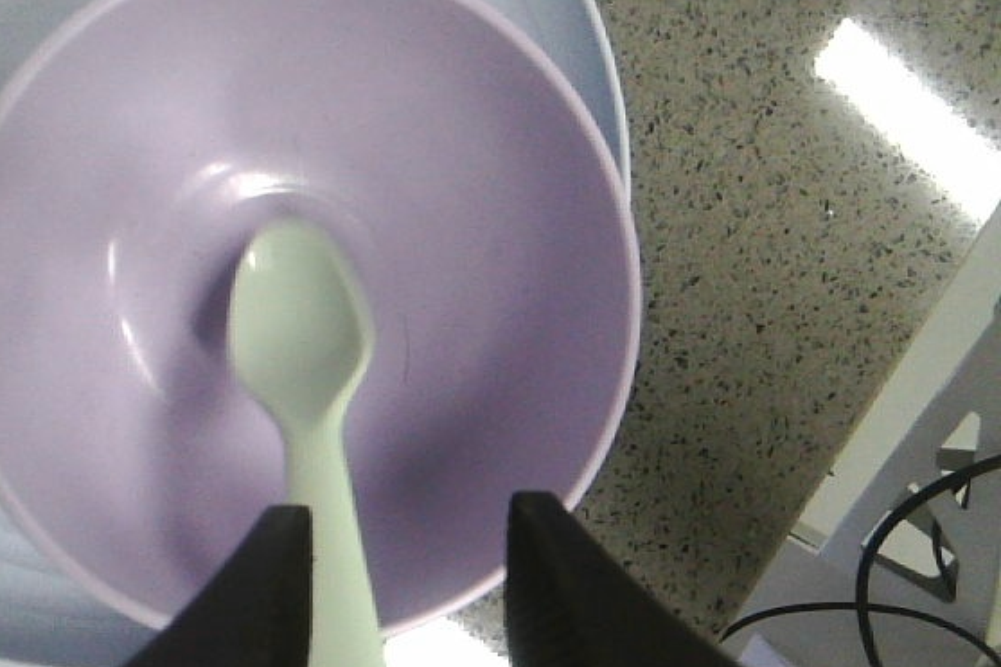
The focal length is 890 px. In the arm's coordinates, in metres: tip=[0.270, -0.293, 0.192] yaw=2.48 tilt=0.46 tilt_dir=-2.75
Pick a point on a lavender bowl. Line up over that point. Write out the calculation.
Lavender bowl: pixel (239, 88)
Spot straight below the gripper: (350, 496)
Error right in the image ~ -0.020 m
Error up in the image ~ 0.081 m
Image right, in the arm's axes = (cos(yaw), sin(yaw)) = (cos(2.48), sin(2.48)) = (-0.789, 0.614)
Image up, in the arm's axes = (-sin(yaw), cos(yaw)) = (-0.614, -0.789)
Move = error right * image right + error up * image up = -0.020 * (-0.789, 0.614) + 0.081 * (-0.614, -0.789) = (-0.034, -0.076) m
Target = tip + move = (0.270, -0.293) + (-0.034, -0.076) = (0.236, -0.369) m
Distance to move = sqrt((-0.034)**2 + (-0.076)**2) = 0.083 m
Lined up before moving (within 0.02 m)? 0.083 >= 0.02, so no
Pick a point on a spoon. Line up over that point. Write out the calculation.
Spoon: pixel (301, 328)
Spot straight below the gripper: (350, 496)
Error right in the image ~ -0.005 m
Error up in the image ~ 0.032 m
Image right, in the arm's axes = (cos(yaw), sin(yaw)) = (cos(2.48), sin(2.48)) = (-0.789, 0.614)
Image up, in the arm's axes = (-sin(yaw), cos(yaw)) = (-0.614, -0.789)
Move = error right * image right + error up * image up = -0.005 * (-0.789, 0.614) + 0.032 * (-0.614, -0.789) = (-0.016, -0.028) m
Target = tip + move = (0.270, -0.293) + (-0.016, -0.028) = (0.254, -0.321) m
Distance to move = sqrt((-0.016)**2 + (-0.028)**2) = 0.032 m
Lined up before moving (within 0.02 m)? 0.032 >= 0.02, so no
